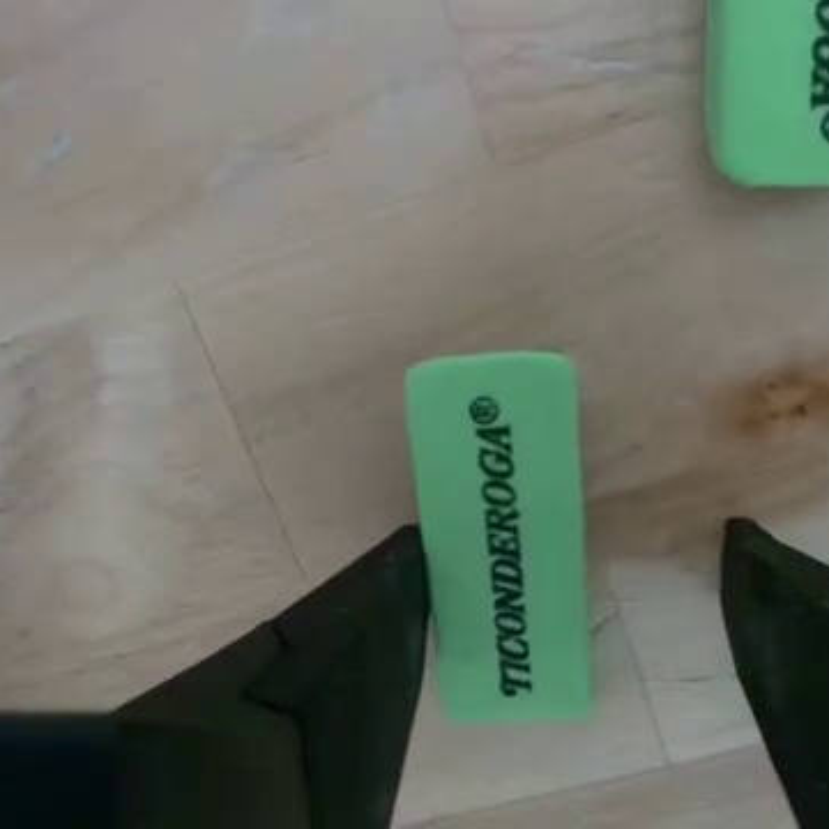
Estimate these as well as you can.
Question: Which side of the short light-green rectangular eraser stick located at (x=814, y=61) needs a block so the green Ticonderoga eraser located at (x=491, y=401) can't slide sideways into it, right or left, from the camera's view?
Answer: left

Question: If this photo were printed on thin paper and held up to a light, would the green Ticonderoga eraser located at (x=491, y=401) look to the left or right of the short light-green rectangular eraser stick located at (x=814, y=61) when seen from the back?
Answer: right

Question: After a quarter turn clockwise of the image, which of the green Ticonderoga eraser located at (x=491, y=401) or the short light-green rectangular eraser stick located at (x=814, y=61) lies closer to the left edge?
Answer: the green Ticonderoga eraser

